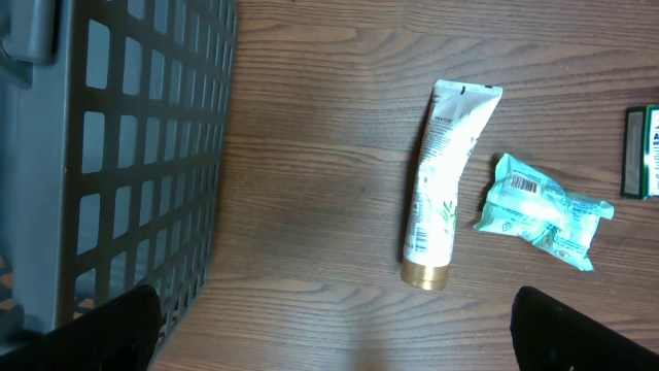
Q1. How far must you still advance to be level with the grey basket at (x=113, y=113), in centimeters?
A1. 8.0 centimeters

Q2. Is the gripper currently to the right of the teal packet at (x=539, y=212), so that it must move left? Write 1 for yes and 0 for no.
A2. 0

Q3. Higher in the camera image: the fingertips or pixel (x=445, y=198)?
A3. pixel (x=445, y=198)

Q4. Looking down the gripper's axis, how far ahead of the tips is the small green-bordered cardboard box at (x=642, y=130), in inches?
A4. 10.0 inches

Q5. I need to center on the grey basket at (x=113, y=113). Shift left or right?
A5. left

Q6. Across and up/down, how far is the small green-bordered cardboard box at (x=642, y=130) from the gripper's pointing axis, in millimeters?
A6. 314 millimeters right, then 24 millimeters down

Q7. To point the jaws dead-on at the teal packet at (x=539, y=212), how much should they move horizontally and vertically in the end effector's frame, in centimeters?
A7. 20.2 centimeters right, then 9.2 centimeters down

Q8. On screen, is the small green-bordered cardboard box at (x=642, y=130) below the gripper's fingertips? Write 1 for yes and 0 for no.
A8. 0

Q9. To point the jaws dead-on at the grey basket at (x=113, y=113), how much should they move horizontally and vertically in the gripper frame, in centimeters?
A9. 9.8 centimeters left, then 3.5 centimeters up

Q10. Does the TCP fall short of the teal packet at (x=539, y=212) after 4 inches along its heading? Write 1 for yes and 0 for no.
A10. 1

